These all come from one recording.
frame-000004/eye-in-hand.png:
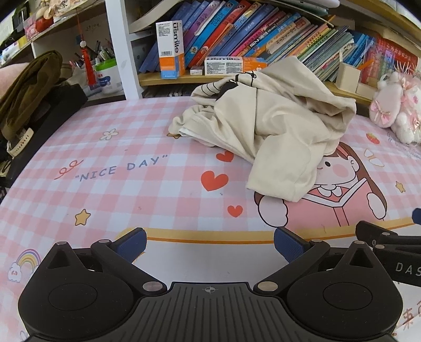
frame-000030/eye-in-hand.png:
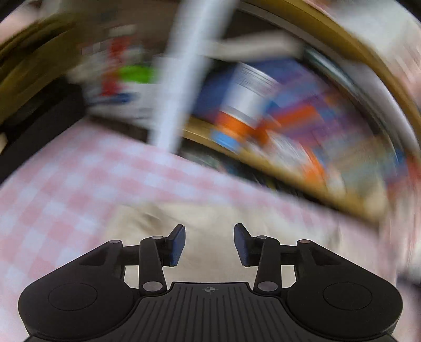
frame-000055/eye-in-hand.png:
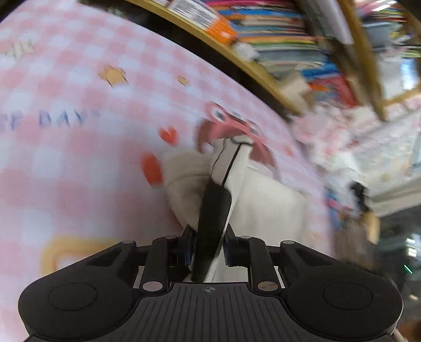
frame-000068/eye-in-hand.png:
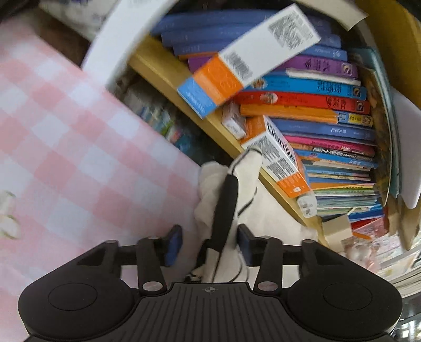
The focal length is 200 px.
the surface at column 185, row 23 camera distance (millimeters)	185
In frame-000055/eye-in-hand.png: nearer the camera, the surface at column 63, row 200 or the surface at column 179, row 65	surface at column 63, row 200
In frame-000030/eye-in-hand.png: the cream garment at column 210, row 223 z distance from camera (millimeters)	267
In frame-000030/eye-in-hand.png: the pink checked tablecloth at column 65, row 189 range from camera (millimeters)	213
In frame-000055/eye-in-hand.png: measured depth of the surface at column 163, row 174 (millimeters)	194
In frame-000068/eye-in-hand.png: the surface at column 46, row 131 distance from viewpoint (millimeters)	109
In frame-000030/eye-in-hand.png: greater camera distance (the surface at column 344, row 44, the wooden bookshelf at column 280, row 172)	wooden bookshelf at column 280, row 172
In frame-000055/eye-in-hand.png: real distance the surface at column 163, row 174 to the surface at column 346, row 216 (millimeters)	675
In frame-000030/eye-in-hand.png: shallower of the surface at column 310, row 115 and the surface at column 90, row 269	surface at column 90, row 269
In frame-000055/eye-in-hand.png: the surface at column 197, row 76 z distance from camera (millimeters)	301
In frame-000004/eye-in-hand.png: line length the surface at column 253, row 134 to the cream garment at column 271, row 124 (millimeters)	27
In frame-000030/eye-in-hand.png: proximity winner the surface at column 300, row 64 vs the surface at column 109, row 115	surface at column 300, row 64
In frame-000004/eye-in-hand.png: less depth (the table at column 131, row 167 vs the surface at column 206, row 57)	table at column 131, row 167
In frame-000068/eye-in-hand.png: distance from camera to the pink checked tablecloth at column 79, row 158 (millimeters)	126
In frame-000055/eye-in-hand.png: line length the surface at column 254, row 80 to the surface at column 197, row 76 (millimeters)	214
